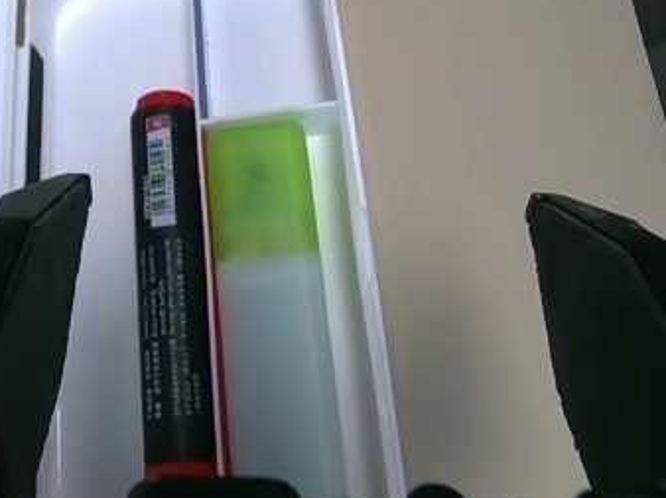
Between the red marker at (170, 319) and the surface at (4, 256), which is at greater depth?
red marker at (170, 319)

